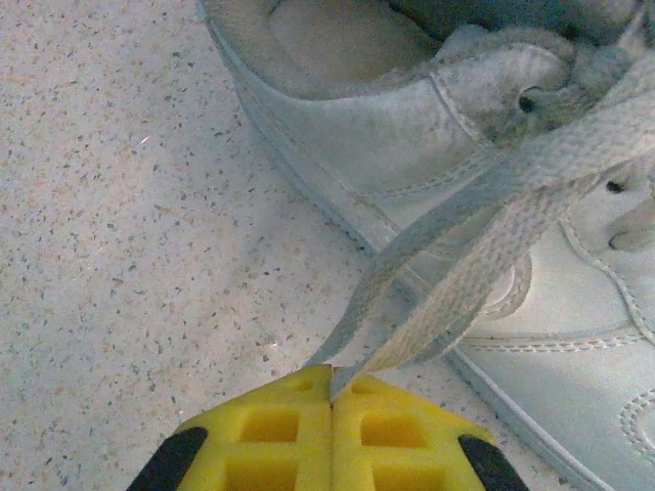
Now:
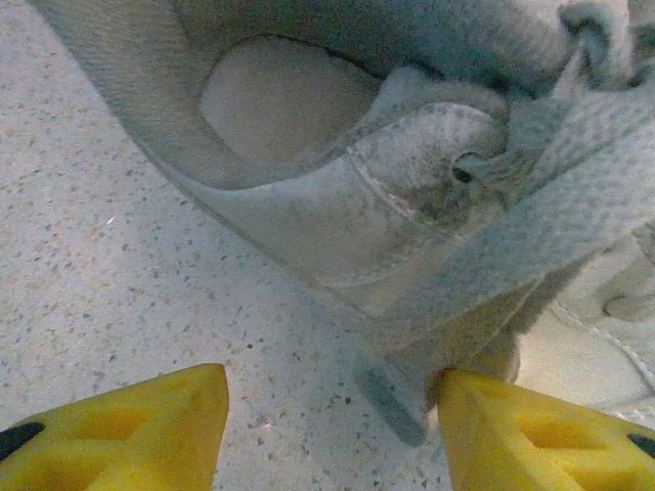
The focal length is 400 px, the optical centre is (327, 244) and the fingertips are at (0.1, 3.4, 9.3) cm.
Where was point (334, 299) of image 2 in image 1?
[374, 217]
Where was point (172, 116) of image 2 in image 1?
[260, 30]
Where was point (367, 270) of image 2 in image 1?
[418, 187]
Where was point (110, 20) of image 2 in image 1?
out of view
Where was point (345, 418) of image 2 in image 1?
[344, 348]
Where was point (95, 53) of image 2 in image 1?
out of view
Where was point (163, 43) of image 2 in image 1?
out of view
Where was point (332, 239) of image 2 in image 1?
[394, 154]
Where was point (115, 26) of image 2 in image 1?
out of view
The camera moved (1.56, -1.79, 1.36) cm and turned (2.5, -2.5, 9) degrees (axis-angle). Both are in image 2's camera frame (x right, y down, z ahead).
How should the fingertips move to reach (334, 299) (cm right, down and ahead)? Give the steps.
Same point in image 1: (374, 217)
Lens distortion: small
Without the rotation = (374, 217) rotated by (-2.5, 2.5, -9) degrees = (388, 226)
Parallax in y = 226 - 299 = -73 px
Pixels from centre = 226 - 244 = -18 px
Depth = (focal length · move down - pixels from centre · move ahead) / parallax = (400 · (-1.79) - (-18) · 1.36) / (-73) = (-716 - (-24.48)) / (-73) = -691.52 / (-73) = 9.5 cm
Right of the camera = (x - centre x) · depth / focal length = (334 - 327) · 9.5 / 400 = 0.2 cm
Down from the camera = (y - centre y) · depth / focal length = (299 - 244) · 9.5 / 400 = 1.3 cm
Offset = (right, down, depth) - fingertips = (0.2, 1.3, 9.5) - (0.1, 3.4, 9.3) = (0.1, -2.1, 0.2) cm
Would closing now pinch that exact spot? no
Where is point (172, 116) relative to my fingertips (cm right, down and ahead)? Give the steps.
Same point in image 1: (260, 30)
Lens distortion: small
Without the rotation = (260, 30) rotated by (-2.5, 2.5, -9) degrees = (249, 65)
Parallax in x = 249 - 172 = 77 px
Pixels from centre = 249 - 327 = -78 px
Depth = (focal length · move right - pixels from centre · move ahead) / parallax = (400 · 1.56 - (-78) · 1.36) / 77 = (624 - (-106.08)) / 77 = 730.08 / 77 = 9.5 cm
Right of the camera = (x - centre x) · depth / focal length = (172 - 327) · 9.5 / 400 = -3.7 cm
Down from the camera = (y - centre y) · depth / focal length = (116 - 244) · 9.5 / 400 = -3.0 cm
Offset = (right, down, depth) - fingertips = (-3.7, -3.0, 9.5) - (0.1, 3.4, 9.3) = (-3.8, -6.4, 0.2) cm
Would closing now pinch that exact spot? no
